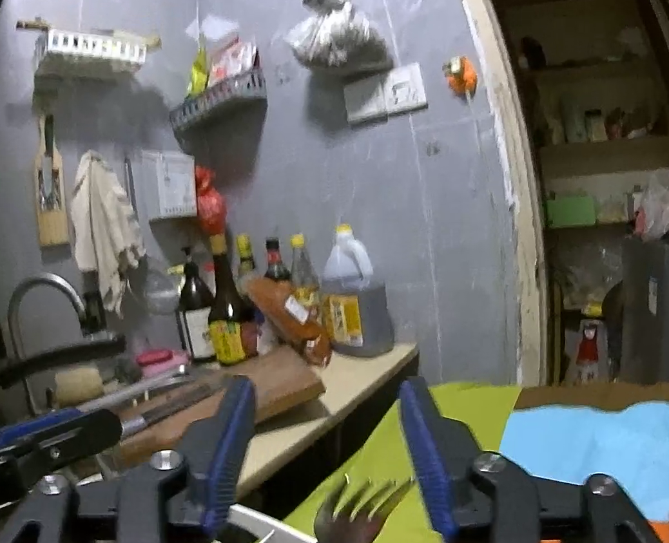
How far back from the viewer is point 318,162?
0.838 metres

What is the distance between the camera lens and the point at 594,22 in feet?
4.461

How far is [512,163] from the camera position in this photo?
641 millimetres

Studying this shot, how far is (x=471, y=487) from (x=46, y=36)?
3.033ft

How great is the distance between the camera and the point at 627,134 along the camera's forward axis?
1.414 meters

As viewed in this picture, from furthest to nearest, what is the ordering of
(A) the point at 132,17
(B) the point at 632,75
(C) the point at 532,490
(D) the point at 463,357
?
(B) the point at 632,75
(A) the point at 132,17
(D) the point at 463,357
(C) the point at 532,490

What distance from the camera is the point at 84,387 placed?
621 millimetres

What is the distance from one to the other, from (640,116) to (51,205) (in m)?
2.233

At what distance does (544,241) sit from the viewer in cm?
70.4

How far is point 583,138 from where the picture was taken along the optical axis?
1.544 metres

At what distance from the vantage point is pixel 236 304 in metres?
0.781

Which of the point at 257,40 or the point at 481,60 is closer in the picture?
the point at 481,60

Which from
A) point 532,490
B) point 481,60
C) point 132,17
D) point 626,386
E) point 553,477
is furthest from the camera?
point 132,17

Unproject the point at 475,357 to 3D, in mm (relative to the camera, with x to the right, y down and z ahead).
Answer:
(273, 163, 718)

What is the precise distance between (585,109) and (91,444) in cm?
209.4

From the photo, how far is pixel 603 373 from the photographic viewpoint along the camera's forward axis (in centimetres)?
133.2

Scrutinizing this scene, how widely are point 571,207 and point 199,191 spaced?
1516 millimetres

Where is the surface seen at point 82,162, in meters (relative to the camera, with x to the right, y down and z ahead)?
(-0.539, -0.239, 0.707)

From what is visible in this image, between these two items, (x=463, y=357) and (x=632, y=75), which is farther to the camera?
(x=632, y=75)

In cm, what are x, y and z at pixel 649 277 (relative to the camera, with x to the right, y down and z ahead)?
(90.5, 1.1, 87.3)

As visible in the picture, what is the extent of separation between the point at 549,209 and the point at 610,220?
31.0 centimetres

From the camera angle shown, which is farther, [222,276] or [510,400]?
[222,276]

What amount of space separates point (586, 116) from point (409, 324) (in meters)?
1.543
